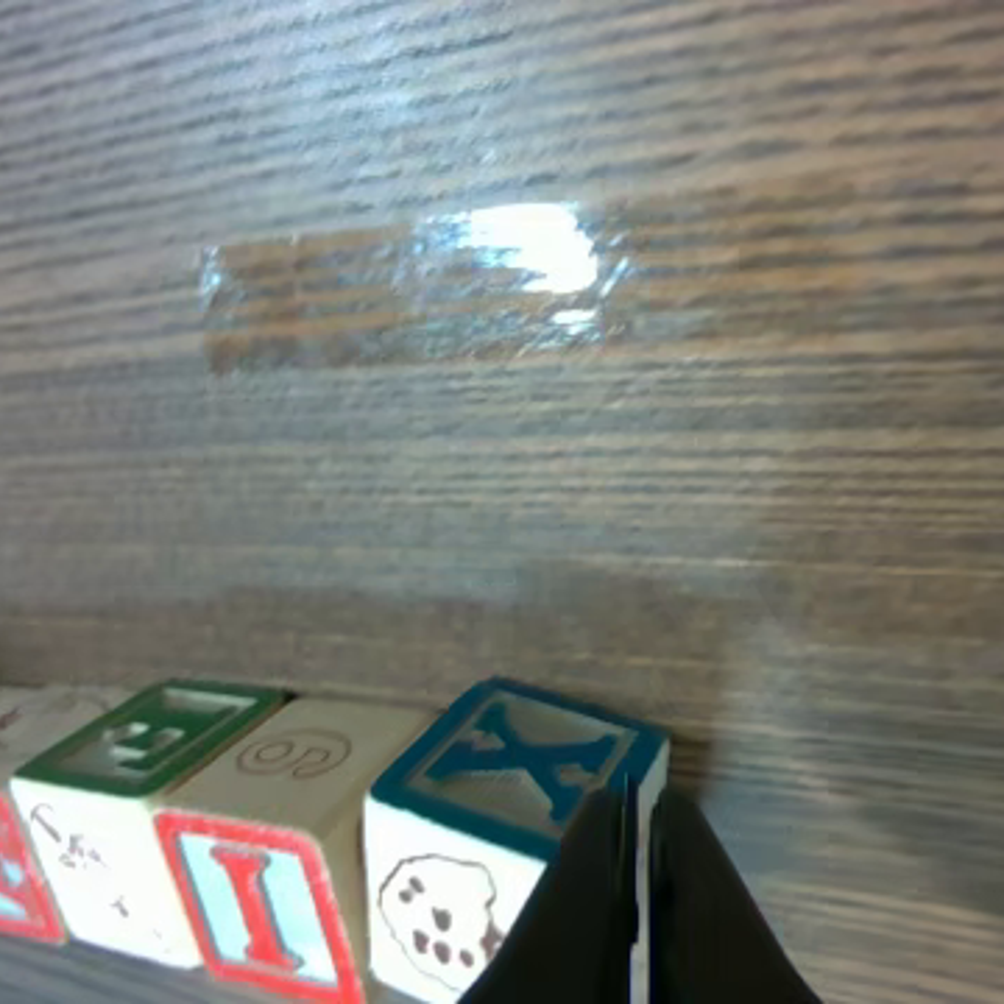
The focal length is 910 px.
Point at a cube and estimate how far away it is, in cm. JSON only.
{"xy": [472, 804], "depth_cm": 10.7}
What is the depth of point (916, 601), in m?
0.10
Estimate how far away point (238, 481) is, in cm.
13.6
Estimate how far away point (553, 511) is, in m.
0.12
